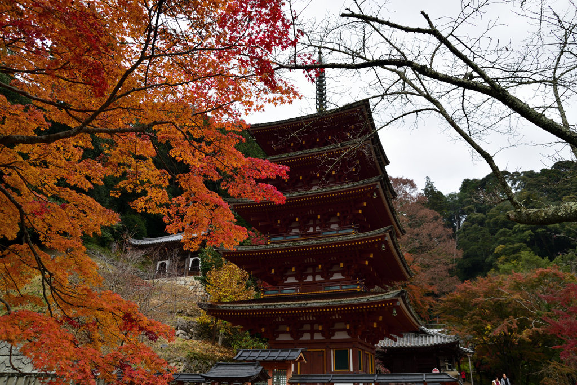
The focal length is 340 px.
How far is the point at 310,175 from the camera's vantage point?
44.8ft

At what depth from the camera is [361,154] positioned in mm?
12898

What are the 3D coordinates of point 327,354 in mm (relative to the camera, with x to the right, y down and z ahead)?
(1195, 4952, 10523)

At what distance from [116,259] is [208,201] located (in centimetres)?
1796

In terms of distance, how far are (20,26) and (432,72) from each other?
5.15 meters

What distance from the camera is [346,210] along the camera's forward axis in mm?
12266

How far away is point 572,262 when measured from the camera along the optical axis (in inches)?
328

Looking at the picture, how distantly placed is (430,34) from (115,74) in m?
4.57

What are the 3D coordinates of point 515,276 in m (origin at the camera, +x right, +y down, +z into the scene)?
(11.80, 4.37, 17.94)

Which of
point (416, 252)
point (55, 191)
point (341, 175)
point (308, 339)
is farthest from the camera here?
point (416, 252)

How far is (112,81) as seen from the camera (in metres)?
5.47

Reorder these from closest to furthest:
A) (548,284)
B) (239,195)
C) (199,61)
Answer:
(199,61)
(239,195)
(548,284)

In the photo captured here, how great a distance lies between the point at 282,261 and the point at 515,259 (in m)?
26.4

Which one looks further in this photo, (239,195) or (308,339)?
(308,339)

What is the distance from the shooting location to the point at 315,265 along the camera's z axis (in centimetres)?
1202

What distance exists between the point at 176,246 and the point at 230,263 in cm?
807

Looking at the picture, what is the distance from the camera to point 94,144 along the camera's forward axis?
24.2 meters

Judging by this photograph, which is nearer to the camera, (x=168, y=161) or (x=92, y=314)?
(x=92, y=314)

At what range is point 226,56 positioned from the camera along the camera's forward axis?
17.2 feet

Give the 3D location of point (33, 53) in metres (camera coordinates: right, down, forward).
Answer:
(-3.69, -2.02, 5.00)

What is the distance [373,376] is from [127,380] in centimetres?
565

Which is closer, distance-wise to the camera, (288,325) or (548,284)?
(288,325)

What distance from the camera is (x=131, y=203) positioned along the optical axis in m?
8.39
